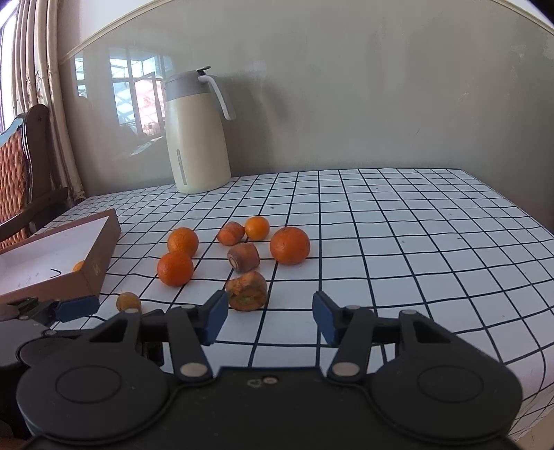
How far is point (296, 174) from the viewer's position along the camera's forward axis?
1.917 feet

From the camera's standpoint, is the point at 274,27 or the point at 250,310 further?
the point at 274,27

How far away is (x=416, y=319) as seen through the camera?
0.078 m

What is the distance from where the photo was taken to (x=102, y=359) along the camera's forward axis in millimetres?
52

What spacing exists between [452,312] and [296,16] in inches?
25.88

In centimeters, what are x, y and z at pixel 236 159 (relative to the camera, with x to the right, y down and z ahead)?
(-9.2, -19.9, 64.6)

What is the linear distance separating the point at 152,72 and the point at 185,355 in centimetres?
76.4

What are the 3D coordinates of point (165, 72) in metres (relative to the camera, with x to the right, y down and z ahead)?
(-0.289, -0.446, 0.558)

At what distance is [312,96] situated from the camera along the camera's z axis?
1.787 feet

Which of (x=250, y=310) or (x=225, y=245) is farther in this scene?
(x=225, y=245)

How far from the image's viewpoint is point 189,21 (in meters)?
0.480

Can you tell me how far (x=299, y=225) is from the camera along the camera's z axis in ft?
1.177

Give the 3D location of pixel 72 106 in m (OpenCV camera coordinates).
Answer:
(-0.714, -0.462, 0.629)

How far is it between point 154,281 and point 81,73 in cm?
85.2

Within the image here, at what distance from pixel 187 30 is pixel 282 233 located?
62.8 centimetres

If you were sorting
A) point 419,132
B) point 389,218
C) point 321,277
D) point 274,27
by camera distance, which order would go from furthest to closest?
point 419,132 > point 274,27 > point 389,218 > point 321,277

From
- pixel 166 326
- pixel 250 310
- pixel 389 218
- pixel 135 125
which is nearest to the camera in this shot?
pixel 166 326

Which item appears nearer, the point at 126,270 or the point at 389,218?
the point at 126,270

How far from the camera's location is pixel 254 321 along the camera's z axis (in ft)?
0.689

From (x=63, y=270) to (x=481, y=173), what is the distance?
0.975 m

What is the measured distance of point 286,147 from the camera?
24.11 inches

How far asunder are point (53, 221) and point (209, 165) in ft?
1.739

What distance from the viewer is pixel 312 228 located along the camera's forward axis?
1.133 ft
